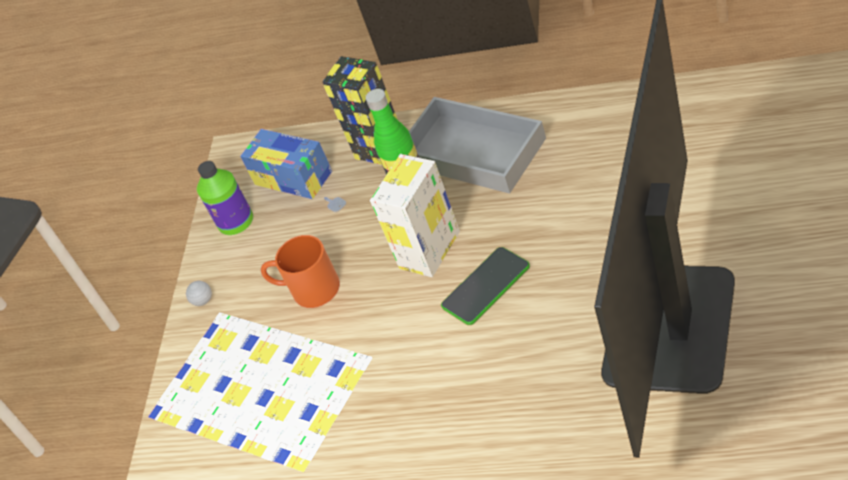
camera-to-box near (415, 215) distance: 2.0 meters
camera-to-phone near (485, 285) distance: 2.0 meters
camera-to-surface at (242, 227) distance: 2.2 meters
camera-to-surface at (25, 447) distance: 3.2 meters
camera-to-surface at (441, 165) distance: 2.2 meters
